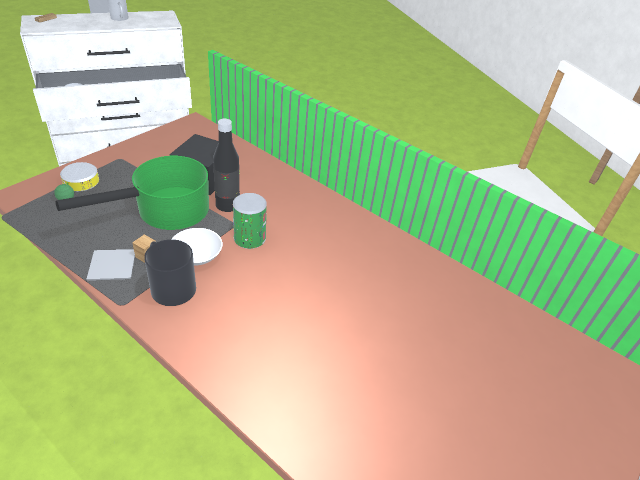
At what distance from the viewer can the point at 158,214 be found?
1.17 metres

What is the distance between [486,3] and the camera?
3.49 meters

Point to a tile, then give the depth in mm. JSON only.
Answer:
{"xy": [111, 264], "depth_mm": 1098}

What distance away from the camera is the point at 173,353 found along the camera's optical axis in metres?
0.95

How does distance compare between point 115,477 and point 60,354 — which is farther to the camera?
point 60,354

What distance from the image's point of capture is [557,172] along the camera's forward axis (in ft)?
8.97

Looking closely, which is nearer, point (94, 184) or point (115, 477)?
point (94, 184)

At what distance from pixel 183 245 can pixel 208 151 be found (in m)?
0.36

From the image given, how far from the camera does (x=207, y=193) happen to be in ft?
4.02

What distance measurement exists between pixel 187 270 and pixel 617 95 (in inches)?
50.44

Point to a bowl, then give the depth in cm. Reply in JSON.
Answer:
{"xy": [201, 244], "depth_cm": 116.7}

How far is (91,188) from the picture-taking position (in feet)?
4.23

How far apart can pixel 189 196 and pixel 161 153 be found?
34.4cm

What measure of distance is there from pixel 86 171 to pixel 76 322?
68.9 centimetres

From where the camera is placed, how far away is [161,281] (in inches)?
38.84

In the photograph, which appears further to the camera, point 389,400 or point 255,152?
point 255,152

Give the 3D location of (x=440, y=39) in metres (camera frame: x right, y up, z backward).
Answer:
(0.941, 1.565, -4.034)

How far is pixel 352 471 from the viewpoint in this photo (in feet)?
2.69

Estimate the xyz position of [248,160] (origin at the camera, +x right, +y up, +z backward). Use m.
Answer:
(-0.200, 0.223, -1.447)
